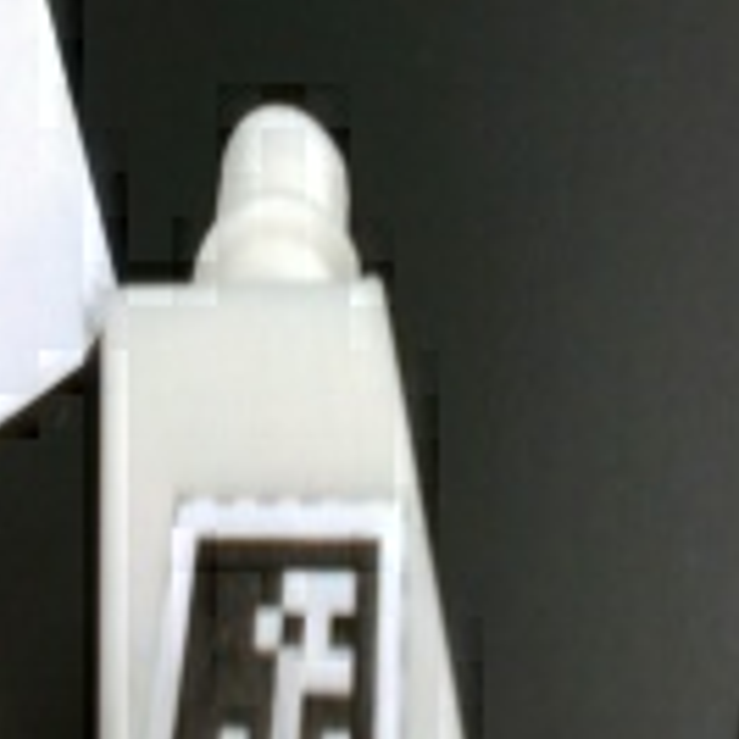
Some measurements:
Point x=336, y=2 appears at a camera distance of 18.4 centimeters.
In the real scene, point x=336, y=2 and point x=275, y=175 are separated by 6.7 centimeters, point to point.
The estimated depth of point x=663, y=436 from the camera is 13.6 centimeters.
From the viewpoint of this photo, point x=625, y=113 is 16.4 centimeters away.
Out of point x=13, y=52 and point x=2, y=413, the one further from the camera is point x=13, y=52.
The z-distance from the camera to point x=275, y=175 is 12.3 centimeters.
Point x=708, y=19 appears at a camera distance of 17.2 centimeters.
